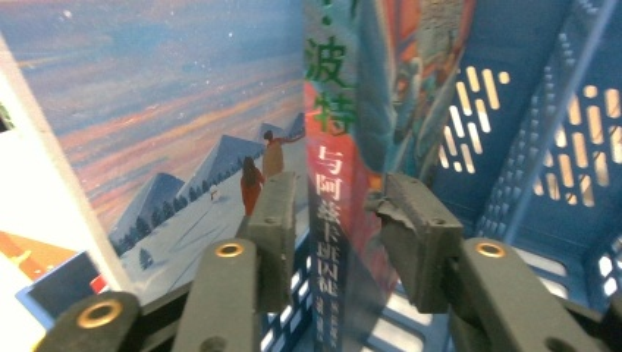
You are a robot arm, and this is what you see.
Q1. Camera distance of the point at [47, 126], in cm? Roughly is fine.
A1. 10 centimeters.

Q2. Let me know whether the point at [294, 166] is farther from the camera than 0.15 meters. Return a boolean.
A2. True

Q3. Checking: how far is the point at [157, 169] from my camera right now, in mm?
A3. 138 millimeters.

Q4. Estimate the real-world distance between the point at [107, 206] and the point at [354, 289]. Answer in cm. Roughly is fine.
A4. 11 centimeters.

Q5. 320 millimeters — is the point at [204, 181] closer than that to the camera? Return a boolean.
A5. True

